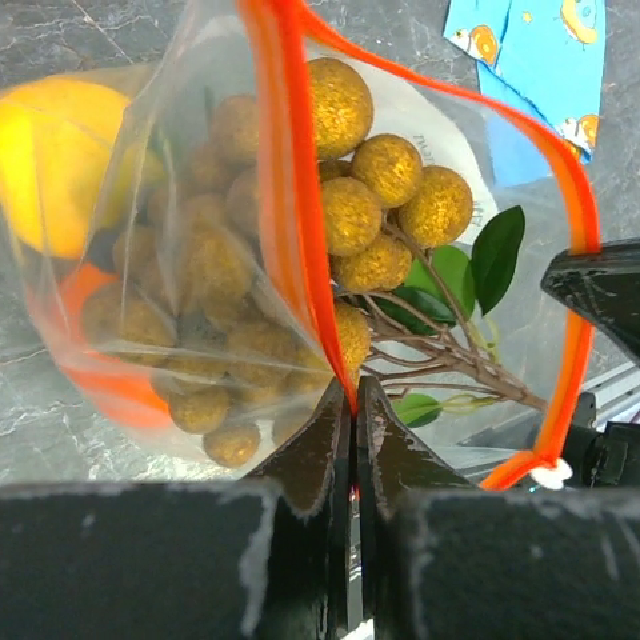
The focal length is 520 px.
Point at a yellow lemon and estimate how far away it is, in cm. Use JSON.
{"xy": [44, 134], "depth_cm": 24.3}
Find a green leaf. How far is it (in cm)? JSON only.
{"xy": [498, 240], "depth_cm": 19.7}
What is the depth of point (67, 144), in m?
0.247
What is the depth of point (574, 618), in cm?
2.9
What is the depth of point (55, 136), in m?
0.245
